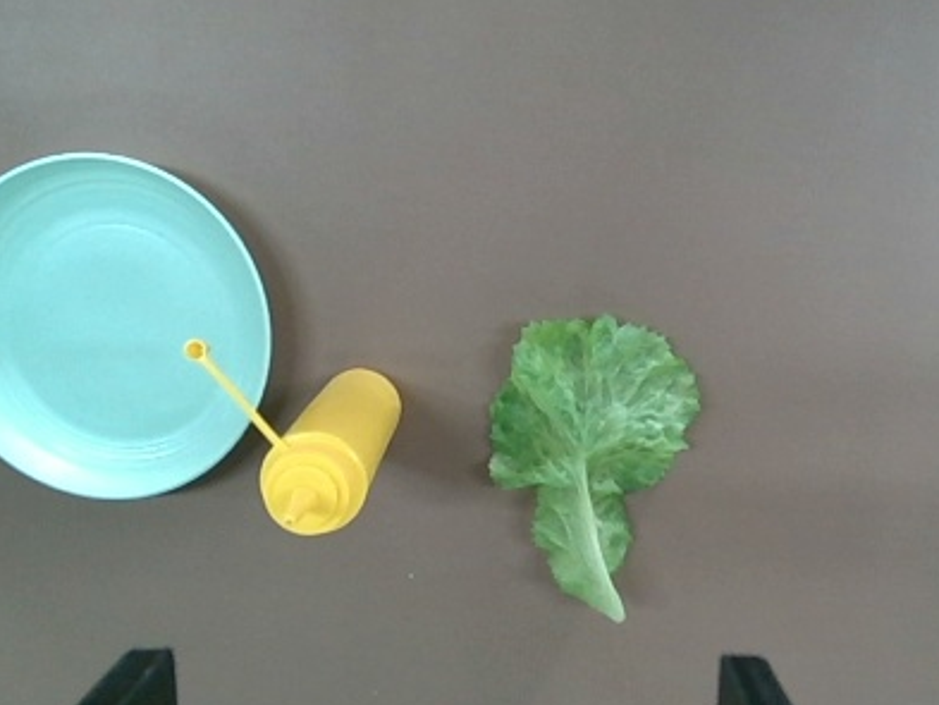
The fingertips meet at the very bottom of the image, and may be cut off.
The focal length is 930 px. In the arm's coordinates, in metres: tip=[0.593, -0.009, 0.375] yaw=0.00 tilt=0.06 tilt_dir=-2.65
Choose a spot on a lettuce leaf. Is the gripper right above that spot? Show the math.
Lettuce leaf: at (588, 424)
Going straight down, the gripper lands at: (525, 356)
Gap right in the picture ≈ 0.035 m
Gap up in the picture ≈ -0.039 m
Picture right, in the arm's axes = (cos(yaw), sin(yaw)) = (cos(0.00), sin(0.00)) = (1.000, 0.000)
Picture up, in the arm's axes = (-sin(yaw), cos(yaw)) = (0.000, 1.000)
Move = gap right × picture right + gap up × picture up = 0.035 × (1.000, 0.000) + (-0.039) × (0.000, 1.000) = (0.035, -0.039) m
Target = tip + move = (0.593, -0.009) + (0.035, -0.039) = (0.628, -0.048) m
Distance to move = √(0.035² + (-0.039)²) = 0.052 m
Lined up (within 0.02 m)? 0.052 ≥ 0.02, so no
